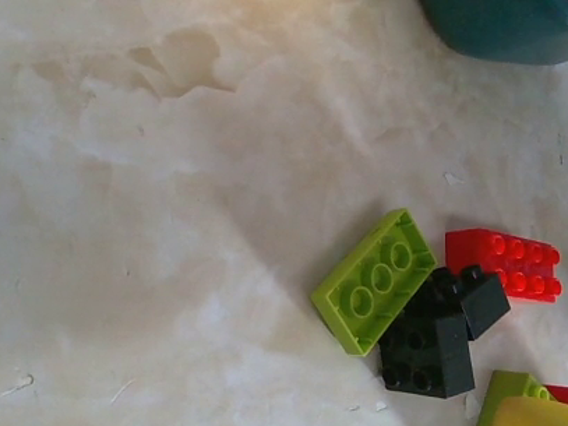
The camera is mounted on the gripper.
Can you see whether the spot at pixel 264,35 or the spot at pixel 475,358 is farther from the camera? The spot at pixel 475,358.
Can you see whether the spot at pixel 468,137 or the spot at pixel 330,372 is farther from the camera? The spot at pixel 468,137.
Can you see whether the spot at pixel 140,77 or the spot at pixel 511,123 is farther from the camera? The spot at pixel 511,123.
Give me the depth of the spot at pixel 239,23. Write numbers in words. Twenty-three centimetres.
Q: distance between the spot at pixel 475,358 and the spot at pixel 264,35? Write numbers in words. Nineteen centimetres.
